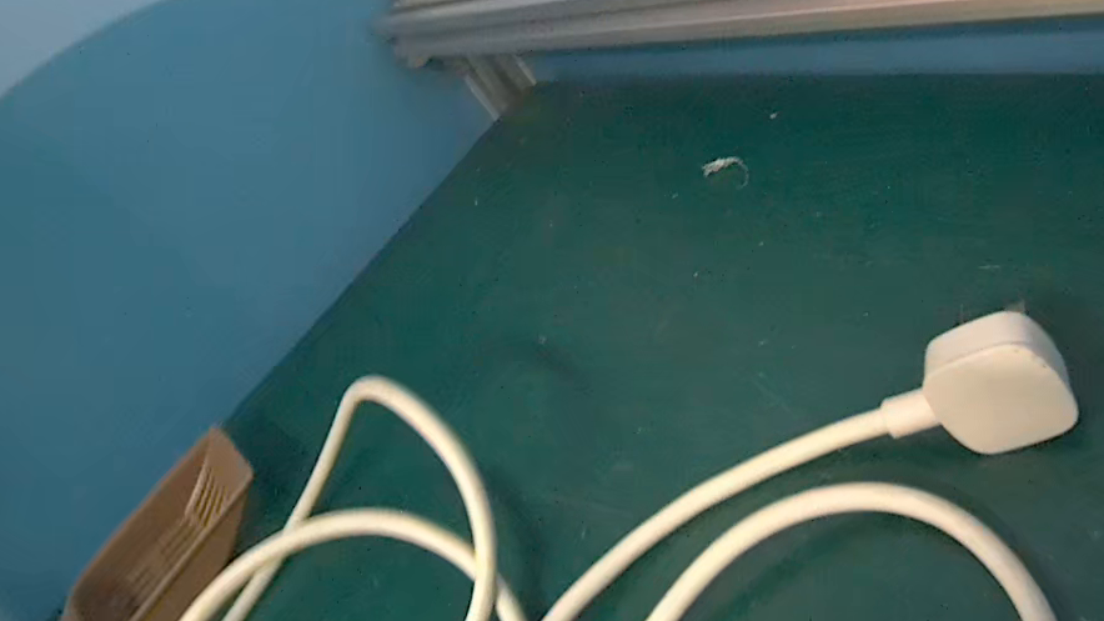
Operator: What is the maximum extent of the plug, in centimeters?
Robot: 5.2 cm end to end.
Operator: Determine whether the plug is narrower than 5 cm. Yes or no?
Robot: yes
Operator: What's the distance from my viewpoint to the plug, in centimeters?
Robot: 23.1 cm.
